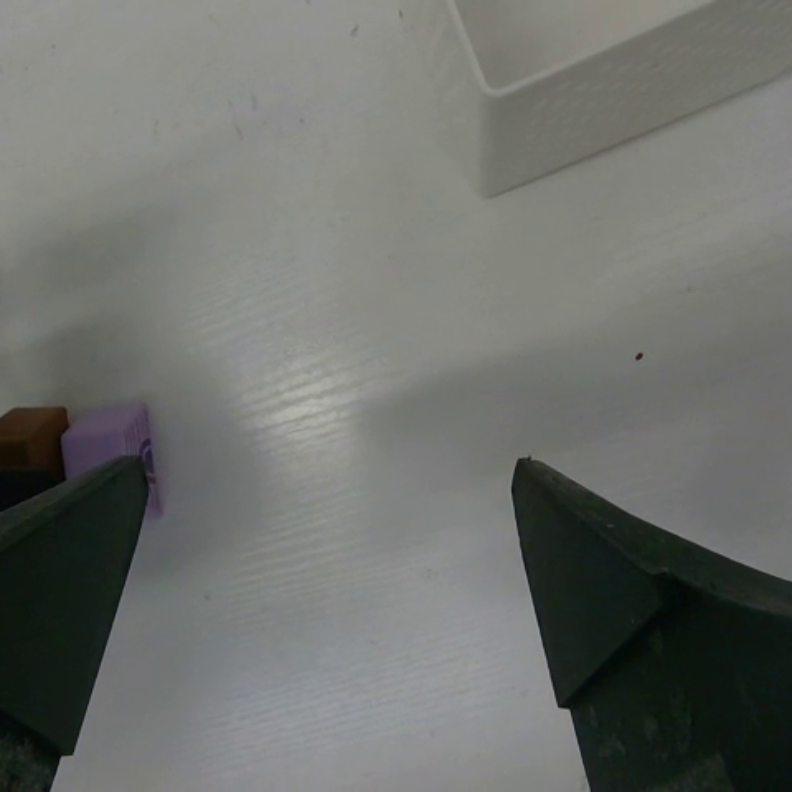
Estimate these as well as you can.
A puck slides from the brown block at 23,438 horizontally toward the left border of the image. Will it go over the image's central vertical line?
Answer: No
If this photo were rotated a quarter turn anticlockwise, which part would the lavender block at 108,433 end up in, top or bottom?
Answer: Bottom
